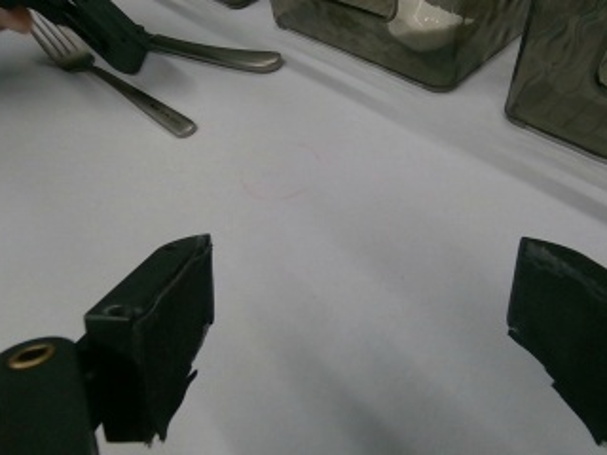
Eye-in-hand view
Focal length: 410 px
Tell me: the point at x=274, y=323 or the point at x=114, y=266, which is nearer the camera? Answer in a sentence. The point at x=274, y=323 sits closer.
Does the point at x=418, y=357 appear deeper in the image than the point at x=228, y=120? no
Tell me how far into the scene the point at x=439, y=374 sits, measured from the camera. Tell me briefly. Somewhere near 13.0 centimetres.
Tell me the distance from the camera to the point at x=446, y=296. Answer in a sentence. It's roughly 14.6 centimetres from the lens.
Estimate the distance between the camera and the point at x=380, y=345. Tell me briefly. Maybe 14.0 centimetres.
